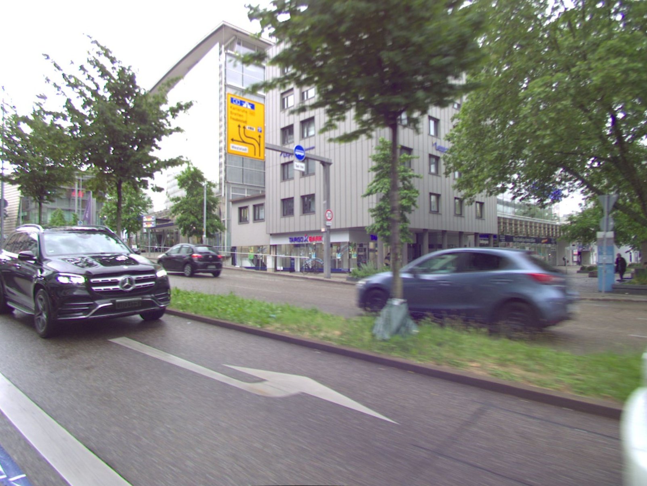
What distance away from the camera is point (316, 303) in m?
10.8

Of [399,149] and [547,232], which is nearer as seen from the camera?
[399,149]

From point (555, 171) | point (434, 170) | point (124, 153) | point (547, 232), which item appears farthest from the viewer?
point (547, 232)

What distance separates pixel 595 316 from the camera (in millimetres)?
5923

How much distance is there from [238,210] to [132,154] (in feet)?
99.7

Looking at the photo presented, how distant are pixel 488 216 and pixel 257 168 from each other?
25.3 metres

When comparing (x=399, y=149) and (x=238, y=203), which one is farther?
(x=238, y=203)

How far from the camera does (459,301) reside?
7063mm

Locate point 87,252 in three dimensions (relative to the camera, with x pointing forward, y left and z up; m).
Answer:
(8.23, 4.94, -0.19)

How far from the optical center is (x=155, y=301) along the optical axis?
689 centimetres

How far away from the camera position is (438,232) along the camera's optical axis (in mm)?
36227

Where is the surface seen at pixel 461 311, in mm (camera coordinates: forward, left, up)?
(7007, -2353, -1137)

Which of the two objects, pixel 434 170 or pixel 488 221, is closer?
pixel 434 170

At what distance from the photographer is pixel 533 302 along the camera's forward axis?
6.37 m

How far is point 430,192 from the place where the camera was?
3269cm

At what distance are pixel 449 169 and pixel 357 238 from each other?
27.6ft

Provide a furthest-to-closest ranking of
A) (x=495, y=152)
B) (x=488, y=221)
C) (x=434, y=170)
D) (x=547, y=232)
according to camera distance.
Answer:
(x=547, y=232) → (x=488, y=221) → (x=434, y=170) → (x=495, y=152)

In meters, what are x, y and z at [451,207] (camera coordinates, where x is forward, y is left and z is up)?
(35.01, -10.85, 2.89)

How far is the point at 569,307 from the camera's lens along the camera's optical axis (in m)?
6.19

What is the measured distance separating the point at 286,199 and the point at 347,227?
25.0 ft

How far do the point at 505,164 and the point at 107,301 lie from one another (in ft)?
57.0

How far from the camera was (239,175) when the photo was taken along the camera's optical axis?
147 ft

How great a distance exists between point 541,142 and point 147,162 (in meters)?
13.7
